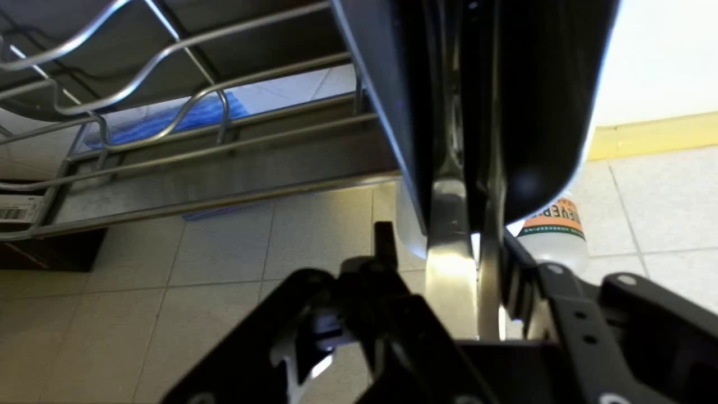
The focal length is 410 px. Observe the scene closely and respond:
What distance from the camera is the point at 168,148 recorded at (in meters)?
0.269

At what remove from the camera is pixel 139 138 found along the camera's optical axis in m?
0.275

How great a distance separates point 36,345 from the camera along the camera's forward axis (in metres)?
0.424

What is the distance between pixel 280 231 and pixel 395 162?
239 millimetres

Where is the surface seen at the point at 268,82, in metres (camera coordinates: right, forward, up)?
(-0.057, 0.251, 0.074)

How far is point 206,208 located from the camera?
0.786ft

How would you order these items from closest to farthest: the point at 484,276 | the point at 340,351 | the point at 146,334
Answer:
the point at 484,276, the point at 340,351, the point at 146,334

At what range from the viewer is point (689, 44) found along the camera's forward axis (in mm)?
301

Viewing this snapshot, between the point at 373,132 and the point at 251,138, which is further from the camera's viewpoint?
the point at 251,138

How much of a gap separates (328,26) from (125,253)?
0.374 meters

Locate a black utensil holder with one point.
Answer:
(533, 141)

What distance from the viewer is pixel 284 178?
0.227 meters

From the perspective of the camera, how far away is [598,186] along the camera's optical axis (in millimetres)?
361

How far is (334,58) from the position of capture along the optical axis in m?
0.228

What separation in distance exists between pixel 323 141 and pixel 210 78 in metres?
0.082

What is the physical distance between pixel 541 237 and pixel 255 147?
197 mm

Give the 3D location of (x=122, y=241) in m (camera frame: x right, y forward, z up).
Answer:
(-0.272, 0.467, -0.044)
